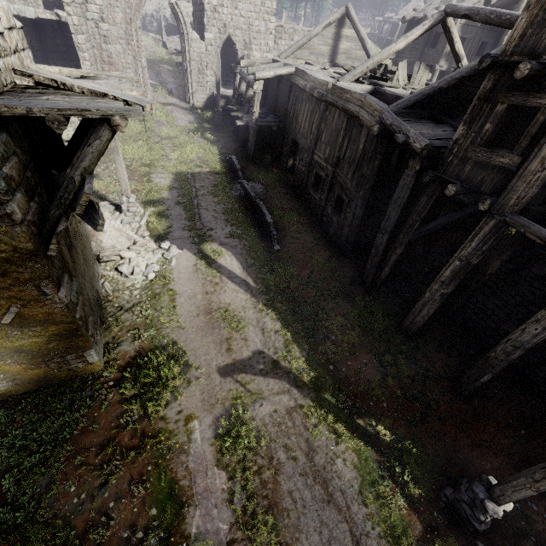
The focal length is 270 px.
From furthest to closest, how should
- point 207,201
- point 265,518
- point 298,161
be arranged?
point 298,161, point 207,201, point 265,518

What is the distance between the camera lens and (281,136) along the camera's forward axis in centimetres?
1845

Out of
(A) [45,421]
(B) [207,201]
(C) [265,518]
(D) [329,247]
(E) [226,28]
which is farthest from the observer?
(E) [226,28]

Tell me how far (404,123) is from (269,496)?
36.7 ft

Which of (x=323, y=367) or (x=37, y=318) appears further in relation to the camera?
(x=323, y=367)

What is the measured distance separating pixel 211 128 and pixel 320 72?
9.92m

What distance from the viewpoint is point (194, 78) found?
24.1 meters

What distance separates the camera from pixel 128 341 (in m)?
8.52

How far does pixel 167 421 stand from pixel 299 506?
3658 mm

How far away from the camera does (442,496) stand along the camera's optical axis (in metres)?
6.43

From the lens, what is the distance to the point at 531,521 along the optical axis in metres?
6.38

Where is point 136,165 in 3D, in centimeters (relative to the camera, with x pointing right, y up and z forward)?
(-821, 642, 1636)

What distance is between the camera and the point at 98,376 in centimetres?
765

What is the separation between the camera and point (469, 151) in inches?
291

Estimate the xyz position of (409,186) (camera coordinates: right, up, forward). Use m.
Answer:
(4.49, 2.85, 9.00)

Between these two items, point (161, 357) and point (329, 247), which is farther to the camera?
point (329, 247)

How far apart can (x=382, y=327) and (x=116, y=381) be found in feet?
27.9

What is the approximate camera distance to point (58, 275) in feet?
19.5

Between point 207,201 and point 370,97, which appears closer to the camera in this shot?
point 370,97

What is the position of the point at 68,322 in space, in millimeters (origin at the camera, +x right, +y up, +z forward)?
(-4757, -1162, 6355)

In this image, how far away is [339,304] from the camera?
10695mm

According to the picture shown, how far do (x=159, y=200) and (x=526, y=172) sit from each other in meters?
14.0

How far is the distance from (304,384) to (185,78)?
2728cm
